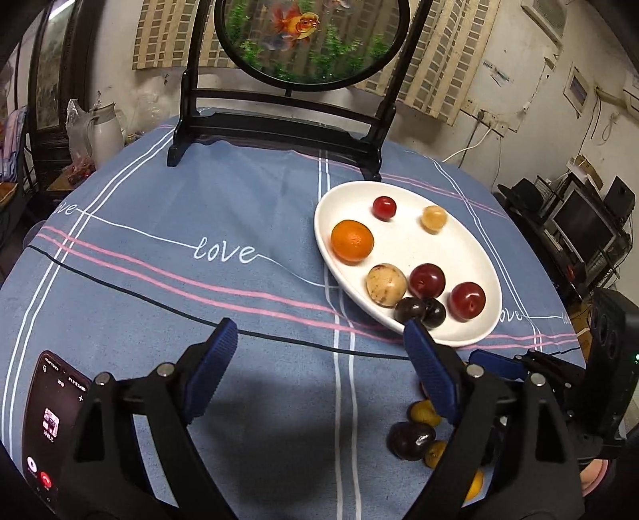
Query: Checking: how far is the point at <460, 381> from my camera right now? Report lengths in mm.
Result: It's about 66 mm away.
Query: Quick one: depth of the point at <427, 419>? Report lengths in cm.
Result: Somewhere near 14 cm.
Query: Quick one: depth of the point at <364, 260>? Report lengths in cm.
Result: Roughly 26 cm.
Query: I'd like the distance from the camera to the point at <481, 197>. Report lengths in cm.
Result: About 51 cm from the camera.
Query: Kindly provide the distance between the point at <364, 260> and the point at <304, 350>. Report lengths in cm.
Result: Looks like 12 cm.
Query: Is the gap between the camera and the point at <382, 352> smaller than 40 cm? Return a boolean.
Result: True
